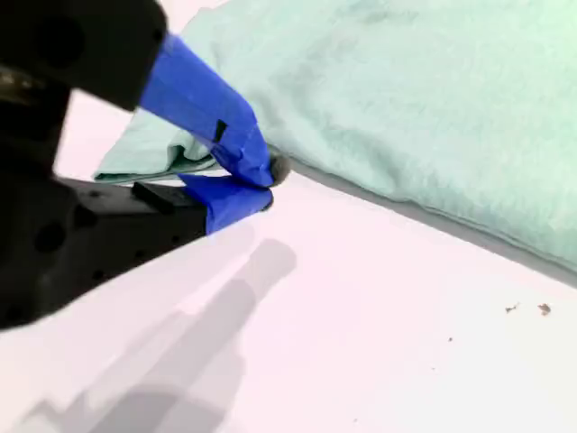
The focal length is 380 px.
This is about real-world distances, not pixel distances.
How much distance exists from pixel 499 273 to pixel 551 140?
0.056 m

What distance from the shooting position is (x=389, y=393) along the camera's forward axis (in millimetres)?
101

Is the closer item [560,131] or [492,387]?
[492,387]

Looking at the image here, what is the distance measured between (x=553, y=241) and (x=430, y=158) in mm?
50

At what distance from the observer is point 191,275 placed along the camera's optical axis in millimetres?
150

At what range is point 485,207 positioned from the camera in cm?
12.3

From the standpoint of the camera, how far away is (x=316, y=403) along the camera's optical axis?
0.105 meters

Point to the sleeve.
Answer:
[149, 158]

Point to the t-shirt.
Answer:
[433,90]

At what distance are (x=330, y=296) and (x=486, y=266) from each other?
4.8 cm

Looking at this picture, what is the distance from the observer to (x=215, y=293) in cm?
14.1

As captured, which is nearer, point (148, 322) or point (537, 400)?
point (537, 400)

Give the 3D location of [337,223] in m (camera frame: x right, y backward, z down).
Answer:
(0.011, -0.144, 0.006)

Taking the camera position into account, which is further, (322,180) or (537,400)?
(322,180)

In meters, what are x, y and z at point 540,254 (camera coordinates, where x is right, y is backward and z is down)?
(0.065, -0.111, 0.014)

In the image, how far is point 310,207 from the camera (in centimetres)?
15.4

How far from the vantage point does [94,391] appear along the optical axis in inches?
5.11

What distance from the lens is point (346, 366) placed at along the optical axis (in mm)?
109
